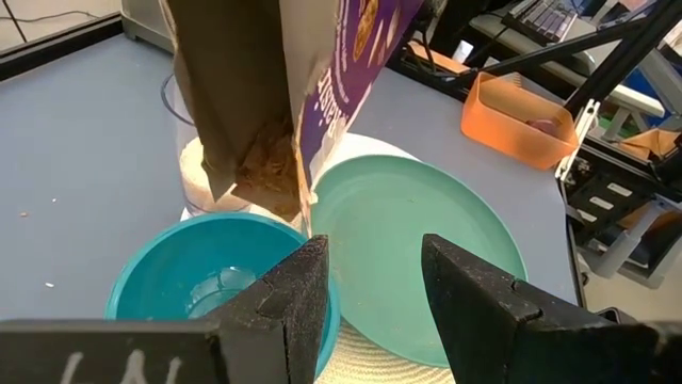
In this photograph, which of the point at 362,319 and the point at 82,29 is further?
the point at 82,29

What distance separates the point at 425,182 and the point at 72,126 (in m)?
0.432

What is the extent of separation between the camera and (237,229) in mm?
299

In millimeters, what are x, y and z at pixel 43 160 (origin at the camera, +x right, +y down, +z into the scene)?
(-306, -36, 348)

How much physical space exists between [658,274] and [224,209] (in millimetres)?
1560

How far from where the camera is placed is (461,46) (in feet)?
3.382

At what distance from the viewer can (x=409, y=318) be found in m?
0.351

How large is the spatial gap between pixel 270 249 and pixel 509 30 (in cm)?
103.9

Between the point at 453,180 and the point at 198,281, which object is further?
the point at 453,180

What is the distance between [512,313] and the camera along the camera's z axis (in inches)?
2.41

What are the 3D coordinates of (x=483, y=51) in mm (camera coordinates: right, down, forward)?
(406, -421, 999)

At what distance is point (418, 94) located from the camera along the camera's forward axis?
2.326 ft

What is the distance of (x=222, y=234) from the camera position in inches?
11.63

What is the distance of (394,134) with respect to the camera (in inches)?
22.95

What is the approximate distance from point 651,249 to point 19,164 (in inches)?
65.83

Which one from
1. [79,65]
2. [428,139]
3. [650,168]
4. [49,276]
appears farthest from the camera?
[650,168]

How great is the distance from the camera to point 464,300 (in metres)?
0.078
